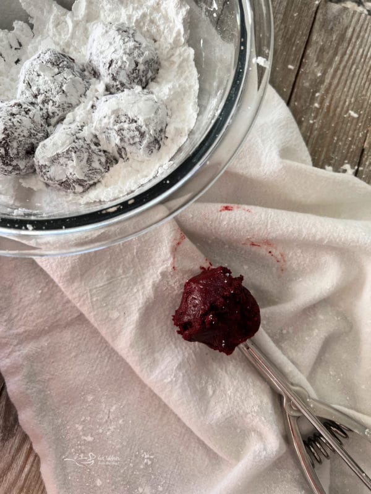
How wide is the dough ball coated in powdered sugar at column 72, row 159, for grasping purposes, in cm? Number only.
3.6
Edge to edge, how wide is the red dough on scoop, in cm? Number only.
4.1
